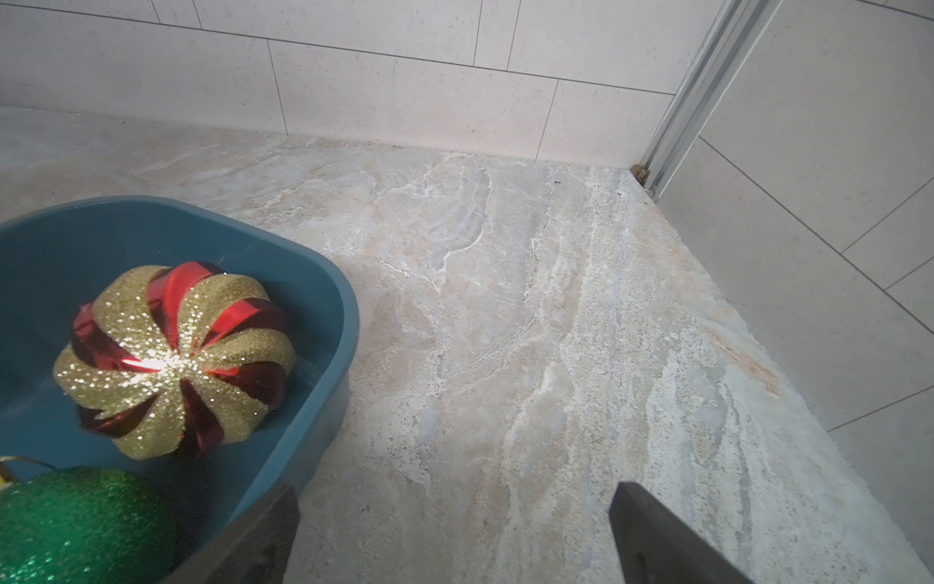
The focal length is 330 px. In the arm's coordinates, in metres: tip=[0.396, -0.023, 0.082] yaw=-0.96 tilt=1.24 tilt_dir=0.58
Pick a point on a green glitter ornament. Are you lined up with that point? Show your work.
Green glitter ornament: at (85, 524)
Spot straight below the gripper: (437, 548)
Gap right in the image ≈ -0.111 m
Gap up in the image ≈ -0.007 m (measured parallel to the ground, though from here the point appears above the landing spot)
Image right, in the arm's axes = (cos(yaw), sin(yaw)) = (cos(-0.96), sin(-0.96)) = (0.574, -0.819)
Image up, in the arm's axes = (-sin(yaw), cos(yaw)) = (0.819, 0.574)
Move = gap right × image right + gap up × image up = -0.111 × (0.574, -0.819) + (-0.007) × (0.819, 0.574) = (-0.069, 0.087) m
New position = tip + move = (0.396, -0.023) + (-0.069, 0.087) = (0.327, 0.064) m
Length of the move = √((-0.069)² + 0.087²) = 0.111 m
Lined up (within 0.02 m)? 0.111 ≥ 0.02, so no
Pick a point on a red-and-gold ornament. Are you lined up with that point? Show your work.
Red-and-gold ornament: at (176, 361)
Spot straight below the gripper: (437, 548)
Gap right in the image ≈ -0.098 m
Gap up in the image ≈ 0.036 m
Image right, in the arm's axes = (cos(yaw), sin(yaw)) = (cos(-0.96), sin(-0.96)) = (0.574, -0.819)
Image up, in the arm's axes = (-sin(yaw), cos(yaw)) = (0.819, 0.574)
Move = gap right × image right + gap up × image up = -0.098 × (0.574, -0.819) + 0.036 × (0.819, 0.574) = (-0.027, 0.101) m
New position = tip + move = (0.396, -0.023) + (-0.027, 0.101) = (0.369, 0.078) m
Length of the move = √((-0.027)² + 0.101²) = 0.105 m
Lined up (within 0.02 m)? 0.105 ≥ 0.02, so no
